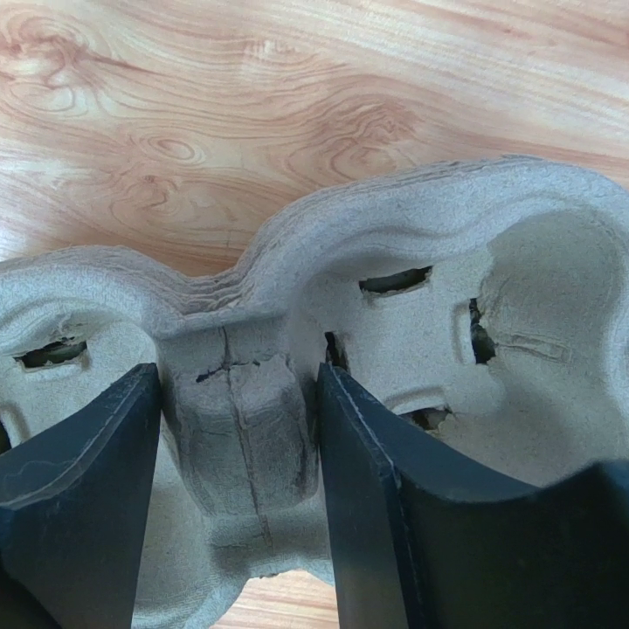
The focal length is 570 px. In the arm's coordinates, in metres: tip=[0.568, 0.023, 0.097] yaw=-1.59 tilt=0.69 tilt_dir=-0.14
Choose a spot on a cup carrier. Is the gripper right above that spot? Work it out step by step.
Cup carrier: at (525, 301)
Going straight down, the gripper lands at: (234, 377)
Gap right in the image ≈ 0.087 m
Gap up in the image ≈ 0.016 m
Image right, in the arm's axes = (cos(yaw), sin(yaw)) = (cos(-1.59), sin(-1.59)) = (-0.019, -1.000)
Image up, in the arm's axes = (-sin(yaw), cos(yaw)) = (1.000, -0.019)
Move = gap right × image right + gap up × image up = 0.087 × (-0.019, -1.000) + 0.016 × (1.000, -0.019) = (0.014, -0.087) m
New position = tip + move = (0.568, 0.023) + (0.014, -0.087) = (0.582, -0.064) m
Length of the move = √(0.014² + (-0.087)²) = 0.088 m
Lined up (within 0.02 m)? 0.088 ≥ 0.02, so no
